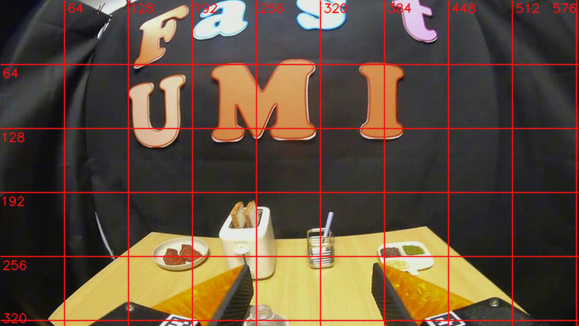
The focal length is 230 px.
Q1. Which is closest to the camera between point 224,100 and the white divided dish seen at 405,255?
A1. The white divided dish seen at 405,255 is the nearer one.

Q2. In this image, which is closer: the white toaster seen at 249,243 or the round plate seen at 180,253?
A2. The nearer one is the white toaster.

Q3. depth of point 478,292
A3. About 0.324 m.

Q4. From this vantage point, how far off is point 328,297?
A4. Close to 0.441 m.

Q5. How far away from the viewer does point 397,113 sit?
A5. 0.721 m.

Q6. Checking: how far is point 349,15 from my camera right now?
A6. Roughly 0.694 m.

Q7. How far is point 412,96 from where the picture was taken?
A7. It's about 0.712 m away.

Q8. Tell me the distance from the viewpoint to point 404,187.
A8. I'd say 0.748 m.

